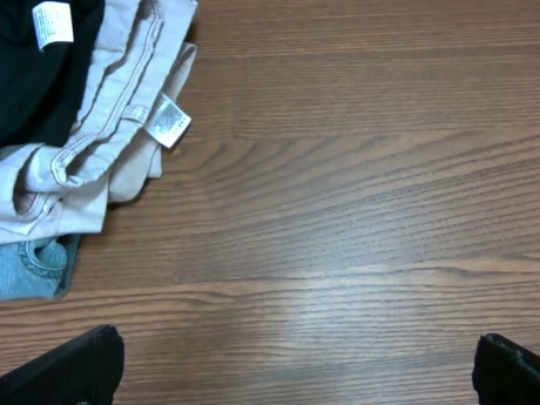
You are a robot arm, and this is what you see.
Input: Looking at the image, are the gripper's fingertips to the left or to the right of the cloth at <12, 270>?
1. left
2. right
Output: 2
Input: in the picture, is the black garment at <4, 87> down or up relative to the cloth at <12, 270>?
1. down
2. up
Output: 2
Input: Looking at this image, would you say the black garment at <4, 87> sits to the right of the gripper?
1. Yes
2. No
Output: 2
